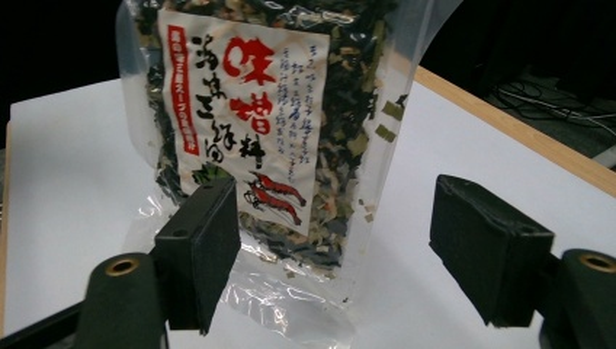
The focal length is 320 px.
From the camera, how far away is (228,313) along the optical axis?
22.9cm

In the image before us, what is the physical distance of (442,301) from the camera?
237 mm

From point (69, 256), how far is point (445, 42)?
5.204ft

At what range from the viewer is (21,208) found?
0.295 m

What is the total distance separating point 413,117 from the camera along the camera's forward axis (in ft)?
1.326

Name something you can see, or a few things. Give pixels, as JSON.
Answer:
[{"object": "bag", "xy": [269, 124]}]

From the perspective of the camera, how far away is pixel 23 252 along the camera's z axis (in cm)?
26.4

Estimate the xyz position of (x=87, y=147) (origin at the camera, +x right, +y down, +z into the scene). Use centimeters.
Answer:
(-24.9, -3.1, 35.5)

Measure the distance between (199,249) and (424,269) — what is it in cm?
22.9

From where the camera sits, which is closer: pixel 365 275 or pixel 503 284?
pixel 503 284

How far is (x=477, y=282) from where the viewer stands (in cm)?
7.8

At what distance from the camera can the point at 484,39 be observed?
1362 millimetres

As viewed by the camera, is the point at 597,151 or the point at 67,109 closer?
the point at 67,109

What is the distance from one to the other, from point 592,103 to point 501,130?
5.853ft

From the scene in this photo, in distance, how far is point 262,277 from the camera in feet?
0.815

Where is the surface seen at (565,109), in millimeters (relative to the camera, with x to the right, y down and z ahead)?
(1320, -331, 1603)

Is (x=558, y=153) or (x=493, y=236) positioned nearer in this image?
(x=493, y=236)

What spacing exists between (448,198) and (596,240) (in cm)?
28.8
